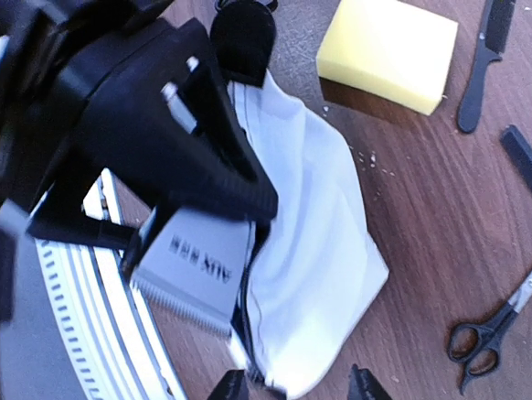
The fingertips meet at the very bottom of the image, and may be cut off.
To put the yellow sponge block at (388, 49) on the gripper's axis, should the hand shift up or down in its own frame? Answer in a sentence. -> For pointing at the yellow sponge block at (388, 49), the required vertical shift in the tool frame is up.
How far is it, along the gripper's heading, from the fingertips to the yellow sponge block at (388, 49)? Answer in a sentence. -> The gripper's remaining advance to be level with the yellow sponge block at (388, 49) is 14.3 centimeters.
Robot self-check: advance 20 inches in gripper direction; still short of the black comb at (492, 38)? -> nope
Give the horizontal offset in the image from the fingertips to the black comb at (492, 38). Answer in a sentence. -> Seen from the wrist camera, the black comb at (492, 38) is offset from the fingertips by 16.4 centimeters right.
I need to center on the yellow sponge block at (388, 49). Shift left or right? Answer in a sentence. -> In this image, the yellow sponge block at (388, 49) sits on the gripper's right.
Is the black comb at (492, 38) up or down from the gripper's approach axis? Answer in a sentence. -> In the gripper's frame, the vertical direction toward the black comb at (492, 38) is up.
